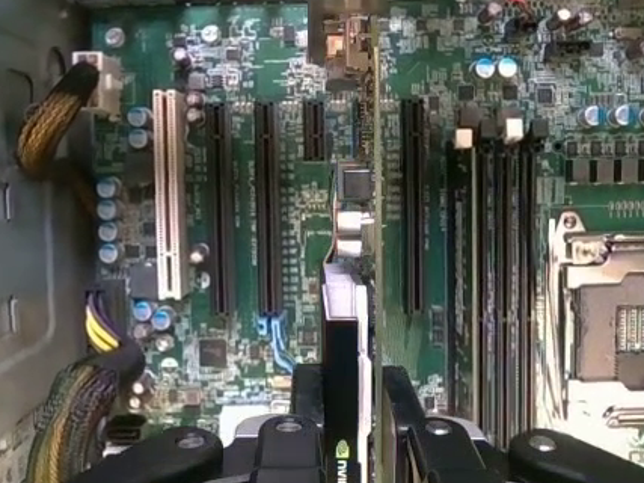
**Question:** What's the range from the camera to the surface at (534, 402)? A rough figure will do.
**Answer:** 26 centimetres

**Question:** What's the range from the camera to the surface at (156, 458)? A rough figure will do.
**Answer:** 10 centimetres

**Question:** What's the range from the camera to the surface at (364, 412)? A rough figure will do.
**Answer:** 16 centimetres

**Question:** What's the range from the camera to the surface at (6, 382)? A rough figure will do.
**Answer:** 20 centimetres

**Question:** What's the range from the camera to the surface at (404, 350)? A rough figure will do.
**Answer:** 26 centimetres

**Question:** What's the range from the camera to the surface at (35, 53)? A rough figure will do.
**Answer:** 21 centimetres

